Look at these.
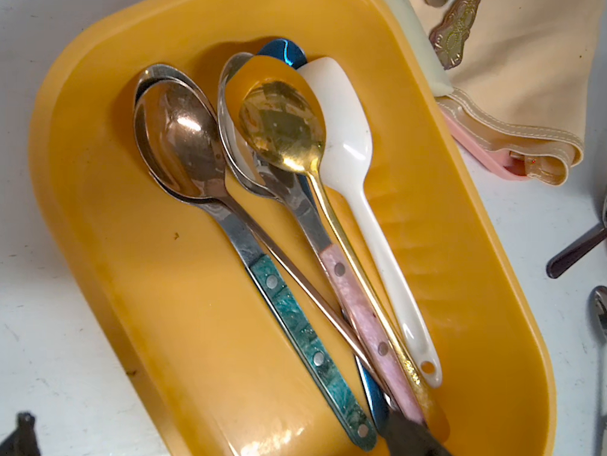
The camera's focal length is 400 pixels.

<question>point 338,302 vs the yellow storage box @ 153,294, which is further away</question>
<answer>Point 338,302, by depth.</answer>
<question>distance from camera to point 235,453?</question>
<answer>About 201mm.</answer>
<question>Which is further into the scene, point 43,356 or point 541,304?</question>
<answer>Point 541,304 is further.</answer>
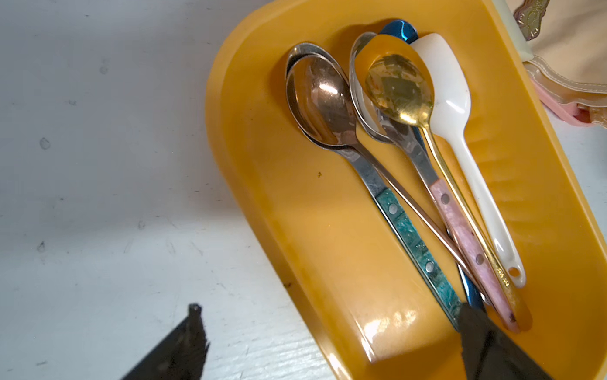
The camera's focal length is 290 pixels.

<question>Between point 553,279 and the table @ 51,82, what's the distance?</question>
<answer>Around 313mm, point to point.</answer>
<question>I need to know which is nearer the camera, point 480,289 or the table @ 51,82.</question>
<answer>The table @ 51,82 sits closer.</answer>
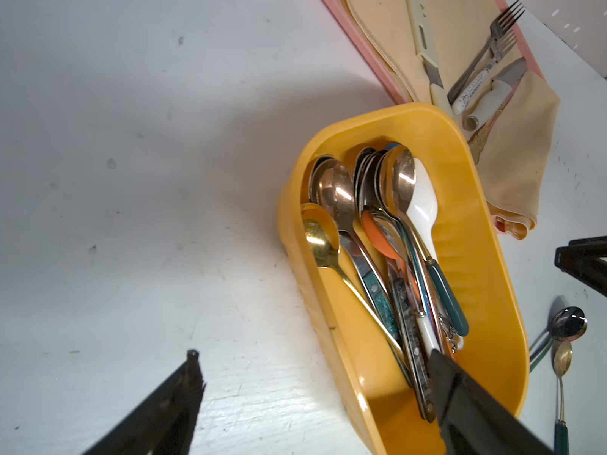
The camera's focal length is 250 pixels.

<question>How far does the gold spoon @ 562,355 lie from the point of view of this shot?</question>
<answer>Around 349mm.</answer>
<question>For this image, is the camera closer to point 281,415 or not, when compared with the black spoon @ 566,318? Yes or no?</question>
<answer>Yes</answer>
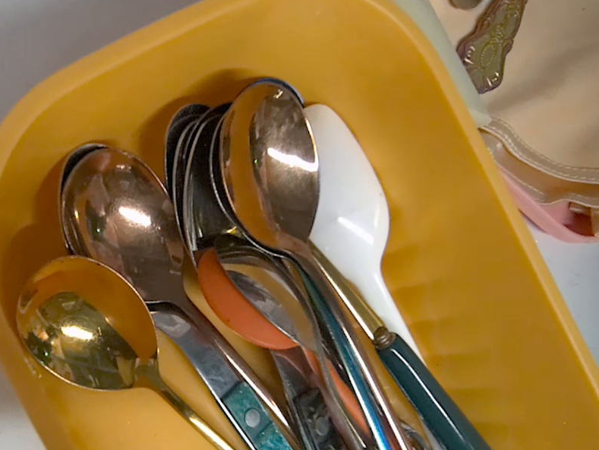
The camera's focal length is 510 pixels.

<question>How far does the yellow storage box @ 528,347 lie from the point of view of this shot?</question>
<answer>Close to 213mm.</answer>
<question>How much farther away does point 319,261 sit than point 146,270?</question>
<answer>Around 35mm deeper.</answer>
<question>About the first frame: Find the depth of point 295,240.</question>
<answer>220mm or so.</answer>
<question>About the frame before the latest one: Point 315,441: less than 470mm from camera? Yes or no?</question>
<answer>Yes</answer>
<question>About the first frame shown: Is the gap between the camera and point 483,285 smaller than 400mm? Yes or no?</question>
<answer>Yes</answer>
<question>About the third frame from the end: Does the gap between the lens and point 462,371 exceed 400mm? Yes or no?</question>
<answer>No</answer>
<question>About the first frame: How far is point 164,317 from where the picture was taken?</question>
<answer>Roughly 184mm.</answer>
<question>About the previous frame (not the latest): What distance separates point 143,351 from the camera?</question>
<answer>I'd estimate 160mm.</answer>
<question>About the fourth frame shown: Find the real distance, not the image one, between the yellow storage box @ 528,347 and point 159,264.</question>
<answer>Looks like 135mm.</answer>
